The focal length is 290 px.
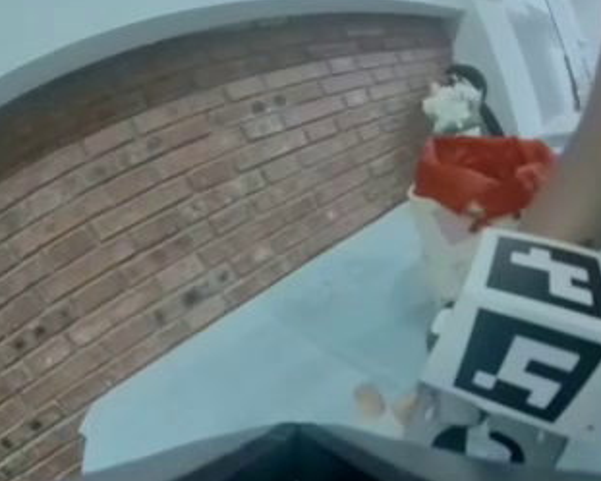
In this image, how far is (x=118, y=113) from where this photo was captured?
1.904 ft

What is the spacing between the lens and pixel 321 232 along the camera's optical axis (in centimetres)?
86.0

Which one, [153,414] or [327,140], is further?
[327,140]

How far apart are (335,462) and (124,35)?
75.3 cm

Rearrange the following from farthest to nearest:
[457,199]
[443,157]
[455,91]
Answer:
[455,91] > [443,157] > [457,199]

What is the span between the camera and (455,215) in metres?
0.283

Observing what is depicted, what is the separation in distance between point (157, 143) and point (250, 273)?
0.391 meters

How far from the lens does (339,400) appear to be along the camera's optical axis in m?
0.329

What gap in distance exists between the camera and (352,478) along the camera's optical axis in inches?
2.70

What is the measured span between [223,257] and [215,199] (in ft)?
0.475

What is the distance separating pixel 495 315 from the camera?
0.328ft

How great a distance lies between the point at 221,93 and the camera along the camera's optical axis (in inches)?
27.75

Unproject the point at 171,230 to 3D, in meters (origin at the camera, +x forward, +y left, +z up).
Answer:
(0.646, 0.301, 0.028)

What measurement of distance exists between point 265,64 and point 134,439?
0.927 metres

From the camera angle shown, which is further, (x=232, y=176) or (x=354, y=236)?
(x=354, y=236)

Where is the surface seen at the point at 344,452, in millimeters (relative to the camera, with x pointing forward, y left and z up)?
(77, -15, -66)

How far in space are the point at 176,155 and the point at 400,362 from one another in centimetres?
63.2

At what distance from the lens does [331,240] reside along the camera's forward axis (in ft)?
2.883

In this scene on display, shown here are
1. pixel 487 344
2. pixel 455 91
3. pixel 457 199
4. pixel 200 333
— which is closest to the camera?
pixel 487 344

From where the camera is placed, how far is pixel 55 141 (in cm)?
51.1

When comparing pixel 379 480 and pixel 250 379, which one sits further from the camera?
pixel 250 379

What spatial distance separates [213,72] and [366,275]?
627mm

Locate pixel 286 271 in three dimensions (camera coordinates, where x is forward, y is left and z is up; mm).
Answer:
(800, 37, -85)
